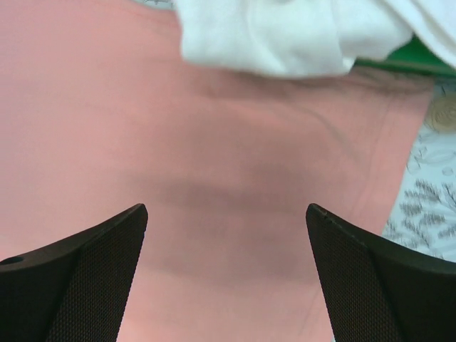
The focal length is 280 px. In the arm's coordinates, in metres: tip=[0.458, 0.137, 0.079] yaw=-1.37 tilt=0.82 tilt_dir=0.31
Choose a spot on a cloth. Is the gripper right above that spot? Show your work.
Cloth: pixel (295, 38)
Going straight down, the gripper lands at: (236, 193)
Error right in the image ~ 0.032 m
Error up in the image ~ 0.075 m
Image right, in the arm's axes = (cos(yaw), sin(yaw)) = (cos(-1.37), sin(-1.37)) = (0.199, -0.980)
Image up, in the arm's axes = (-sin(yaw), cos(yaw)) = (0.980, 0.199)
Move = error right * image right + error up * image up = 0.032 * (0.199, -0.980) + 0.075 * (0.980, 0.199) = (0.080, -0.016) m
New position = tip + move = (0.458, 0.137) + (0.080, -0.016) = (0.538, 0.121) m
Distance to move = sqrt(0.080**2 + (-0.016)**2) = 0.082 m
Lined up (within 0.02 m)? 0.082 >= 0.02, so no
